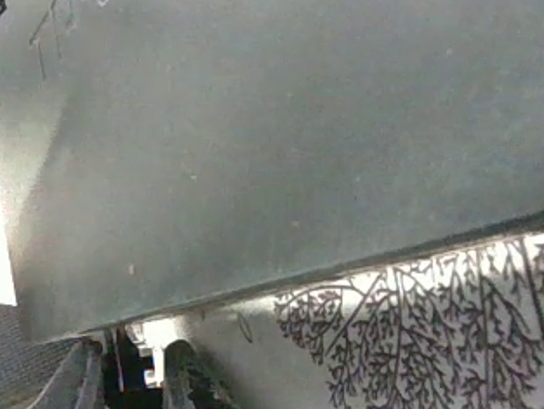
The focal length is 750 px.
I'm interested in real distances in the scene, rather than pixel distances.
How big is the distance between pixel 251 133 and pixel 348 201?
0.02 metres

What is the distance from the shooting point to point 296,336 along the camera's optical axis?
0.387ft

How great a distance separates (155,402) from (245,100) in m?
0.08

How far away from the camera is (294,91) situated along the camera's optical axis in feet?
0.24

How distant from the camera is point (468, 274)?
89 mm

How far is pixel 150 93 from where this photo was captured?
98mm

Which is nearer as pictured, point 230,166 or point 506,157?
point 506,157

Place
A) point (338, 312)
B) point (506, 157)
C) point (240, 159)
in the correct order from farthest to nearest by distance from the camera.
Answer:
point (338, 312) > point (240, 159) > point (506, 157)

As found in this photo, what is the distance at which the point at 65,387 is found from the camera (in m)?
0.11

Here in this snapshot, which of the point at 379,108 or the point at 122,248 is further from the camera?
the point at 122,248

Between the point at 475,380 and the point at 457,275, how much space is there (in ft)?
0.04

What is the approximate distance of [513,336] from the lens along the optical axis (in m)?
0.09

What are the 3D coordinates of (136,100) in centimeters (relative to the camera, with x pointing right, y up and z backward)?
(-1.9, 1.4, -10.2)

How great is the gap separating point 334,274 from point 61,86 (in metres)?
0.07

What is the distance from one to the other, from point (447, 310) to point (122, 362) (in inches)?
2.67

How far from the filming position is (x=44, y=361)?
168mm

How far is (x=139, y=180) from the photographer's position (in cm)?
10.3

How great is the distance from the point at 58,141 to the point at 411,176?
0.08 metres

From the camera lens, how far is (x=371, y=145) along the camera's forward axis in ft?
0.22

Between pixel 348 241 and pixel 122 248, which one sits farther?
pixel 122 248

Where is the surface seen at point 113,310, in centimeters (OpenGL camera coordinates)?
(-2.5, -1.7, -11.7)

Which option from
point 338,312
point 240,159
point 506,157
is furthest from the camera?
point 338,312

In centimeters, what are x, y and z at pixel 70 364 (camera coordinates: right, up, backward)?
(-3.3, -2.6, -11.9)
